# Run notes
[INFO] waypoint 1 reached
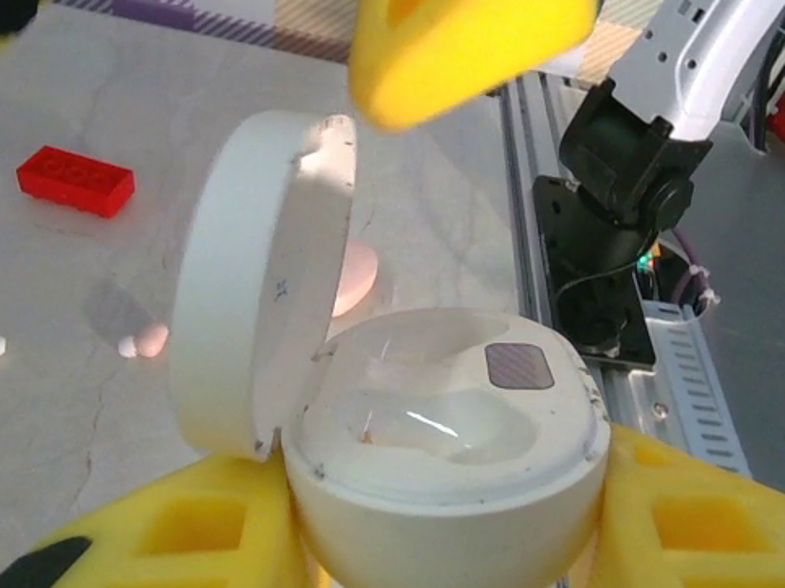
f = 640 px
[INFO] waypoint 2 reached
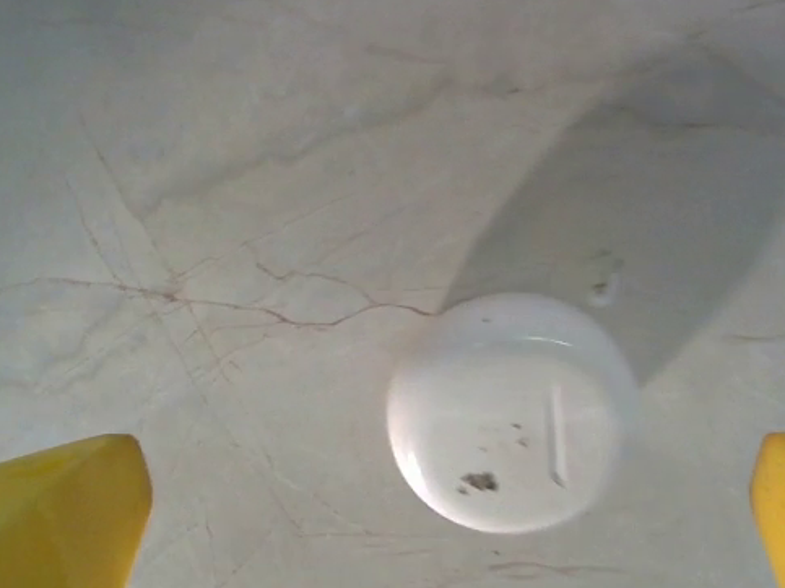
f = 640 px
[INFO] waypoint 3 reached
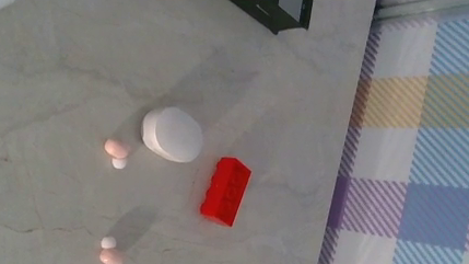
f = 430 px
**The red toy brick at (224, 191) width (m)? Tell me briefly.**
0.037 metres wide.

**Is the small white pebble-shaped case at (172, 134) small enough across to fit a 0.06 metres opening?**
yes

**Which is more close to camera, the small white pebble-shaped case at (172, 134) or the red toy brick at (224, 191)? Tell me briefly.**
It's the small white pebble-shaped case.

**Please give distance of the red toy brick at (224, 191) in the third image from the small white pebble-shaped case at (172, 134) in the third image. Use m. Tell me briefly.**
approx 0.093 metres

